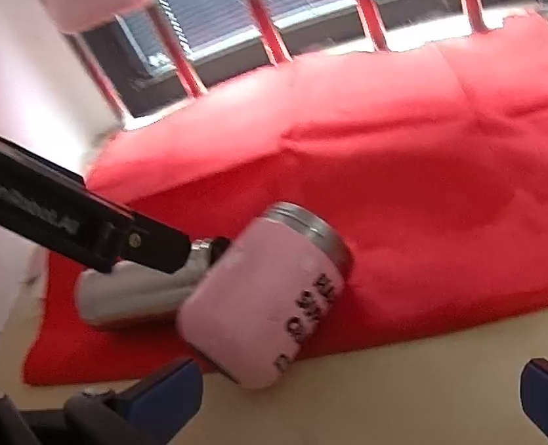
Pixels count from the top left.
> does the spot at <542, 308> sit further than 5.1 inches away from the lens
Yes
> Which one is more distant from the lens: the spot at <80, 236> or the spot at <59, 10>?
The spot at <59, 10>
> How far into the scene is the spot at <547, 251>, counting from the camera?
11.6 inches
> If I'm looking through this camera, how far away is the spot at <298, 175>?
16.6 inches
